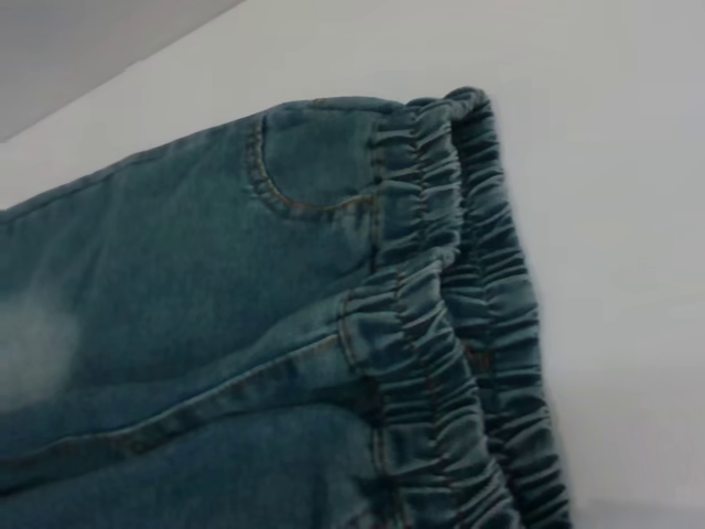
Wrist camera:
Input: Is it the point at x=424, y=398 or the point at x=128, y=416 that's farther from the camera?
Output: The point at x=128, y=416.
Input: does the camera sit more than 80 centimetres from the point at x=2, y=109
(Y/N)
Output: N.
Input: the depth at the waistband @ x=463, y=310? Say it as you would aloud.
Output: Twenty-seven centimetres.
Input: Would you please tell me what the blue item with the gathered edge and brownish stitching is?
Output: A pair of denim pants
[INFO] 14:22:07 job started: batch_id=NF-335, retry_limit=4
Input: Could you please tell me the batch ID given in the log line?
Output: NF-335
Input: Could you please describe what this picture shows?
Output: A pair of blue denim pants with a gathered elastic waistband lies on a plain white surface.
Input: How far into the scene is the point at x=257, y=504, counting from the camera? Say it as you would aloud.
Output: Twenty-seven centimetres.
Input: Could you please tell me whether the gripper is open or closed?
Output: I can't tell, as no gripper is visible in the photo.
